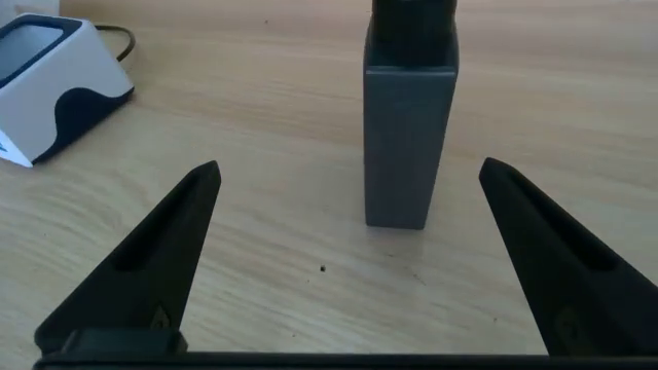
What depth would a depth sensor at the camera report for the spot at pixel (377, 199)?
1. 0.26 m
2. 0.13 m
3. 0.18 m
3.
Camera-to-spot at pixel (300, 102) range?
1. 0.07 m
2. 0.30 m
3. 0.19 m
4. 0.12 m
2.
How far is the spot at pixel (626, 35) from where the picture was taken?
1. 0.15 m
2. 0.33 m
2.
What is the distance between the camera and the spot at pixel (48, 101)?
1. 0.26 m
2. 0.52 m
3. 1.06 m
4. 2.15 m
1.
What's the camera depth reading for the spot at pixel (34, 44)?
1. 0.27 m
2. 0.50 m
1.
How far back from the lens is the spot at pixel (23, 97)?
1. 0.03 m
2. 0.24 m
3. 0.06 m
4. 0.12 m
2.
